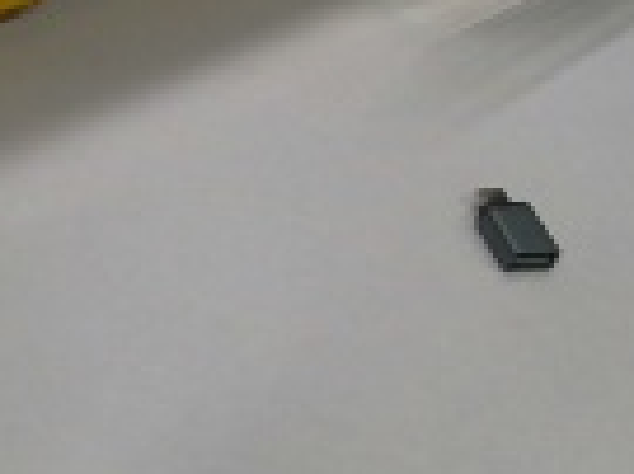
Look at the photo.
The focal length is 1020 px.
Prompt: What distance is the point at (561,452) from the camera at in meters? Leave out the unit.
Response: 0.220

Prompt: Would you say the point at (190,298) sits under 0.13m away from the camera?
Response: No.

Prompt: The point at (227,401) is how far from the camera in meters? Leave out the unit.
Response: 0.207

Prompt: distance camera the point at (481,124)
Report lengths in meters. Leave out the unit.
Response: 0.305

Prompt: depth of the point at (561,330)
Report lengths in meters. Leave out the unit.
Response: 0.247

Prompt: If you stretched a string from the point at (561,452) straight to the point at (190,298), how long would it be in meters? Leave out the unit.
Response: 0.085

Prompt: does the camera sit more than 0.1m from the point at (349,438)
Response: Yes.

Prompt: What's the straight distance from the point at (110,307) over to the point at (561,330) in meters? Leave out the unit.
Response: 0.106

